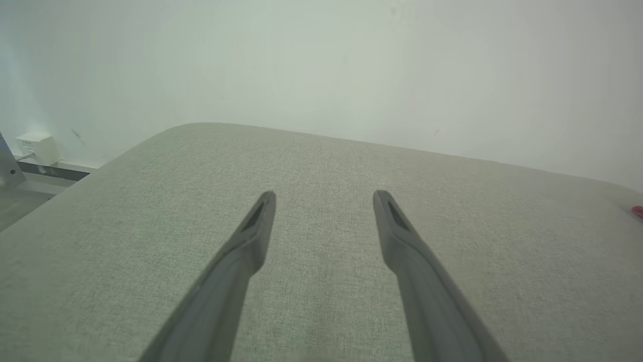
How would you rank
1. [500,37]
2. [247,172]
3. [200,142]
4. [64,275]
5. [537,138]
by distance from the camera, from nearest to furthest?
[64,275] < [247,172] < [200,142] < [500,37] < [537,138]

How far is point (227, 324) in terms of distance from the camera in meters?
0.07

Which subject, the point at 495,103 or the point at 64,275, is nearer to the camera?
the point at 64,275

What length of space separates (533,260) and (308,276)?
239 mm

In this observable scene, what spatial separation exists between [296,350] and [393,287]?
0.10 metres

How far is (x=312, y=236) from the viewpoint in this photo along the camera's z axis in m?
0.24

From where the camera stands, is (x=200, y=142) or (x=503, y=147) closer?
(x=200, y=142)

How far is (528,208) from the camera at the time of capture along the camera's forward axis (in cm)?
32.7

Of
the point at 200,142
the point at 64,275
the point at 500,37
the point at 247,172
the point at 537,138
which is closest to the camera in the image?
the point at 64,275

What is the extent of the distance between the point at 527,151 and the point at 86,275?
90.6 cm

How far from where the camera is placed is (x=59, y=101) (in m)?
0.67

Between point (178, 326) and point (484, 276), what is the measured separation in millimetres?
259

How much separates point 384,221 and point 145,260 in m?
0.22

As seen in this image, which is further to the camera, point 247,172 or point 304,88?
point 304,88

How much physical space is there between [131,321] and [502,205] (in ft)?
1.38

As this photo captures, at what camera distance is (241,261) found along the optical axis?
79 mm

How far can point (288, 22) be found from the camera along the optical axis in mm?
540

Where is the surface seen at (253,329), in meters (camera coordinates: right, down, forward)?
(-0.050, 0.101, 0.176)

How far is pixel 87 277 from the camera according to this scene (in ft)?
0.62

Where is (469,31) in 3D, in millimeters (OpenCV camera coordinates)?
(328, -356, 521)

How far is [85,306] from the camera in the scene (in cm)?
17.3

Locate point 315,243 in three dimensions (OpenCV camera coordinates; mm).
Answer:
(-6, 50, 237)

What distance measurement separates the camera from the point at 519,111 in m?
0.60
